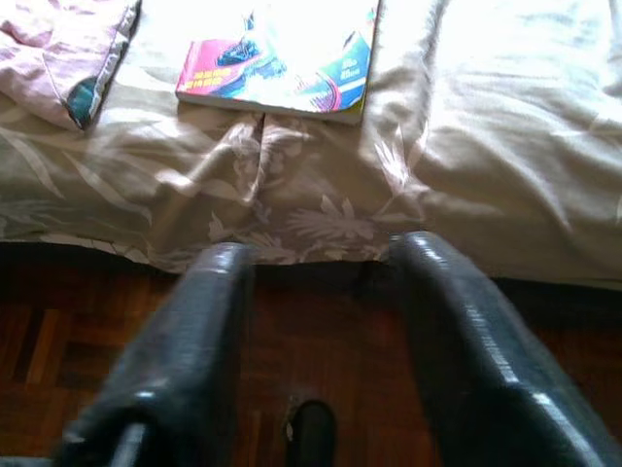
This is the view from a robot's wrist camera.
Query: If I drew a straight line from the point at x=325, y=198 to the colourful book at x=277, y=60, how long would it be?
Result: 0.10 metres
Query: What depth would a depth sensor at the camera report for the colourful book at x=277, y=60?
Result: 0.26 metres
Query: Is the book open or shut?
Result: Shut
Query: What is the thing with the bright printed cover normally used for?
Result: Reading
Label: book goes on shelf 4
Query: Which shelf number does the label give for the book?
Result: The label says the book goes on shelf 4.
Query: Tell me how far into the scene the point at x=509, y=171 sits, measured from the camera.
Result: 0.27 metres
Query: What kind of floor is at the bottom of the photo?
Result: It is a dark reddish-brown wooden floor.
